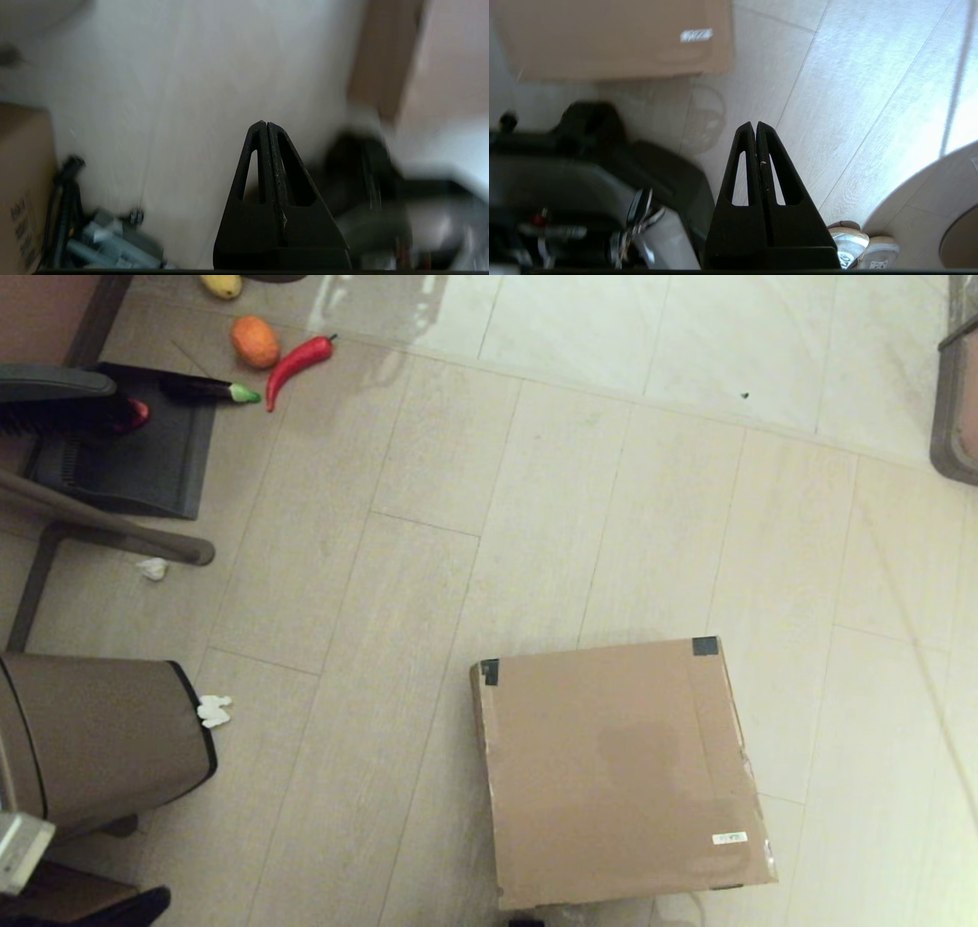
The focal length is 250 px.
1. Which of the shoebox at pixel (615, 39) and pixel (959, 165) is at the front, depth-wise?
shoebox at pixel (615, 39)
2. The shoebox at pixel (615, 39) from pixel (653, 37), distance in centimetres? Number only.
6.0
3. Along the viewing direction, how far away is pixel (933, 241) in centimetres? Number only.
67.0
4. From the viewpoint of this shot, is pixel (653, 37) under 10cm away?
no
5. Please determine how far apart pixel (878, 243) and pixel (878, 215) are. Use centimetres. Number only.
9.4
